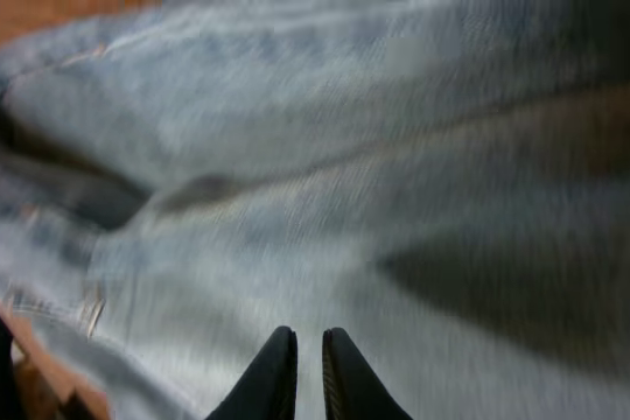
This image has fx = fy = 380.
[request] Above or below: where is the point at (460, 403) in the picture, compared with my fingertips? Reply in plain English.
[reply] In the picture, the point at (460, 403) is below the fingertips.
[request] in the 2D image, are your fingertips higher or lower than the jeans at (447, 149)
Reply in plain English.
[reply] The fingertips are lower in the 2D image.
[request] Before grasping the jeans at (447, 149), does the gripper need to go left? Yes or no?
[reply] No.
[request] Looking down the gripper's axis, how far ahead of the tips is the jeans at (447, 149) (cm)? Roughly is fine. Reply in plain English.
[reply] Along where the gripper points, the separation between its tips and the jeans at (447, 149) is 2 centimetres.
